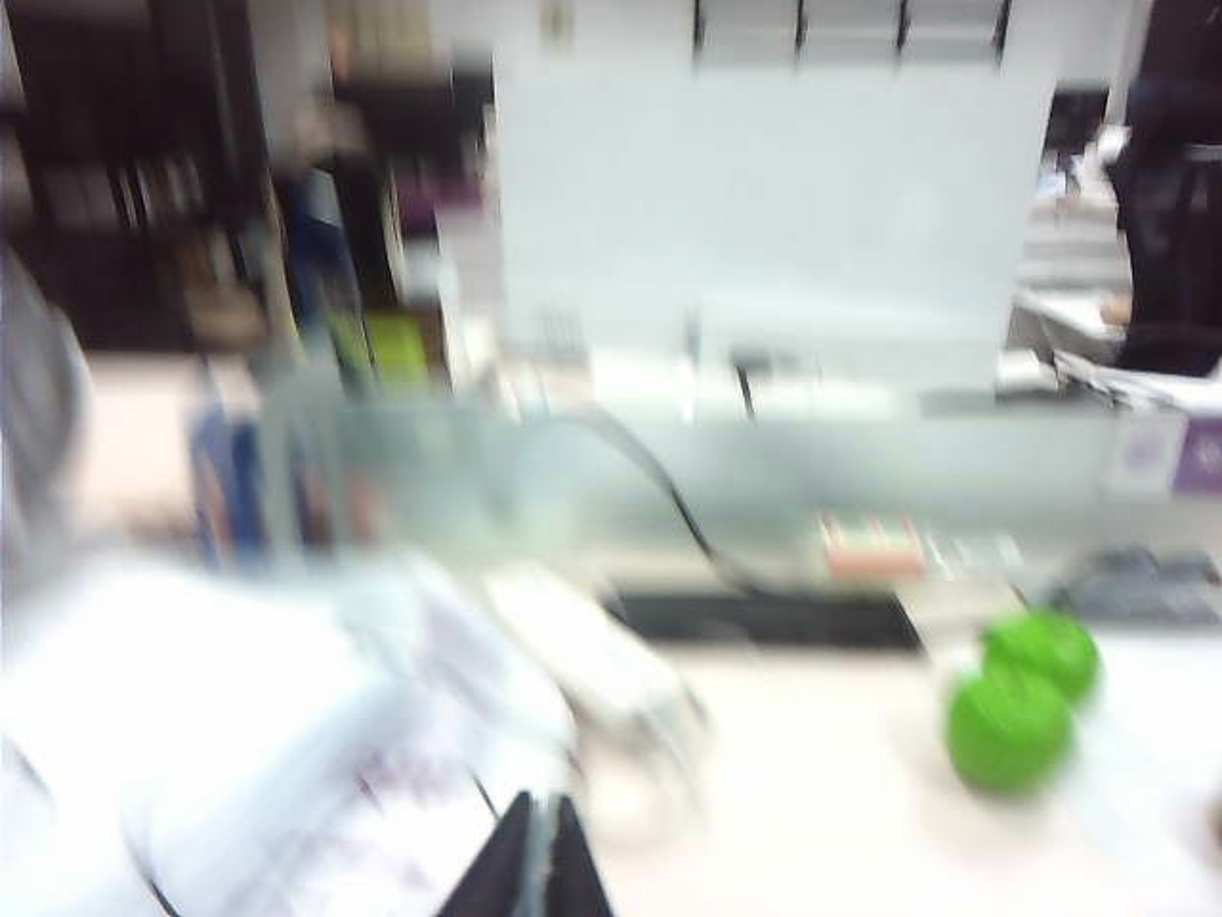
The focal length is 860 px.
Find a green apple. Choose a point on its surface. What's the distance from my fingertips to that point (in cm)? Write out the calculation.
Where the fingertips would meet: at (542, 808), depth ≈ 9.5 cm
Green apple: at (1007, 725), depth ≈ 52.7 cm
Forward = object depth − fingertip depth = 52.7 − 9.5 = 43.2 cm
Right of the fingertips ≈ 23.9 cm
Down from the fingertips ≈ 12.2 cm
Total distance = √(forward² + right² + down²) = √(43.2² + 23.9² + 12.2²) = 50.9 cm
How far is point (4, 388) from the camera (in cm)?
64.2
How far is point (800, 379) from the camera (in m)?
0.92
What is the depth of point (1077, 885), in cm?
49.3
